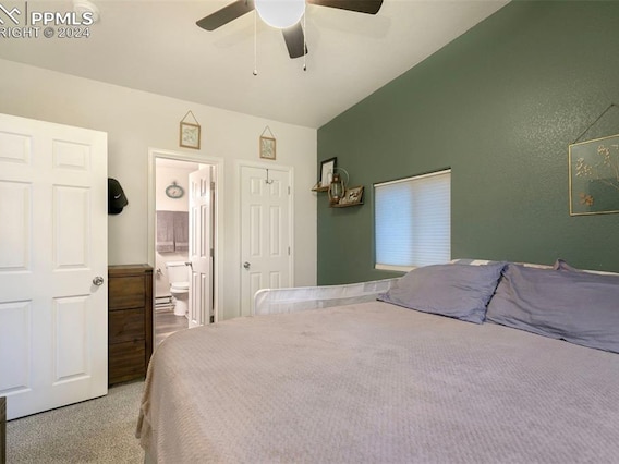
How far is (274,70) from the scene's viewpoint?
2597mm

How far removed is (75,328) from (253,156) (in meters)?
2.40

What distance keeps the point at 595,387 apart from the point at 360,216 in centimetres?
250

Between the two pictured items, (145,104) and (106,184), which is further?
(145,104)

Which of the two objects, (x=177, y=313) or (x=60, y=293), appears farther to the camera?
(x=177, y=313)

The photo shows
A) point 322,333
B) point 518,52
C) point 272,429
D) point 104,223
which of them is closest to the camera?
point 272,429

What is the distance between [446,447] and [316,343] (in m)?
0.66

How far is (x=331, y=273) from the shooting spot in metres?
3.69

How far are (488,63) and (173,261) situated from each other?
16.8 feet

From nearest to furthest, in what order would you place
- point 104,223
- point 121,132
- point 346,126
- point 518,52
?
point 518,52 < point 104,223 < point 121,132 < point 346,126

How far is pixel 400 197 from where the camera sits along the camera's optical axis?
2.86 meters

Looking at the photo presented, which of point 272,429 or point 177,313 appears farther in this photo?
point 177,313

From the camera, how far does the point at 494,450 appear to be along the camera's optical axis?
1.93ft

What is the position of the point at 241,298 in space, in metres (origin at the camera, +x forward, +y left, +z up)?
(3.44, 0.81, -0.79)

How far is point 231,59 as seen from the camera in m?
2.44

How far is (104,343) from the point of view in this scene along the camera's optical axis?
2.24 m

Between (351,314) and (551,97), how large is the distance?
1759mm

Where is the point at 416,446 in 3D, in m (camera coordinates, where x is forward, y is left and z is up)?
(0.59, -0.22, -0.43)

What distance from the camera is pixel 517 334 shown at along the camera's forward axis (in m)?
1.34

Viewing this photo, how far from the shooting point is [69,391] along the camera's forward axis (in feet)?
6.87

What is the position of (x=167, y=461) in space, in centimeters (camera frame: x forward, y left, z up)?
(74, 36, -58)

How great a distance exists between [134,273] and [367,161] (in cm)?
247

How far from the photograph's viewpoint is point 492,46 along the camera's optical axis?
2.06m
